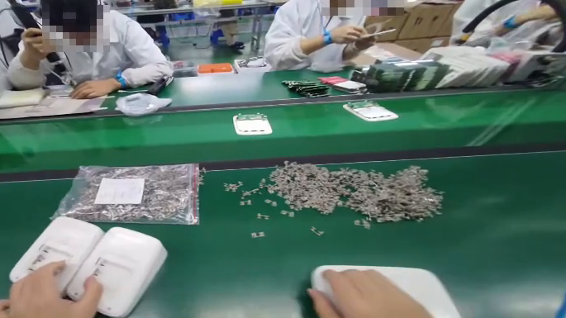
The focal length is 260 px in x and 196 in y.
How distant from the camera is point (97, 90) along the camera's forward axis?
0.777m

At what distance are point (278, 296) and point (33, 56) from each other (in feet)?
3.476

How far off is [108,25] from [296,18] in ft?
2.310

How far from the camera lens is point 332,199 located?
0.509 metres

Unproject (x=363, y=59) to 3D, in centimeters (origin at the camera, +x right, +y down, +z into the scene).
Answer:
(38.4, -68.4, 161.4)

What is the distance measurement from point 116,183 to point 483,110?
50.50 inches

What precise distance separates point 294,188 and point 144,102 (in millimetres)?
571

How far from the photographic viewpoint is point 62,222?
310 mm

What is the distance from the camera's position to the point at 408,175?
0.554m

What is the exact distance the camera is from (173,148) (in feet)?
4.227

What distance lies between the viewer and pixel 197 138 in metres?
1.325

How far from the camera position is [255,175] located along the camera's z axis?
21.15 inches

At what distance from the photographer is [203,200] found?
17.82 inches

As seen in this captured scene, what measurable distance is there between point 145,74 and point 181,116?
320mm

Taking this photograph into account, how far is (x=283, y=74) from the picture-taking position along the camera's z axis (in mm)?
1152

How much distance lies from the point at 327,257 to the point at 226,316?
0.187 meters

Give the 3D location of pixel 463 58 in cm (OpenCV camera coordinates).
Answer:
(53.2, -41.4, 107.9)

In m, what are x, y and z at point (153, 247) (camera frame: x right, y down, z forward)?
(-0.171, 0.161, 0.316)
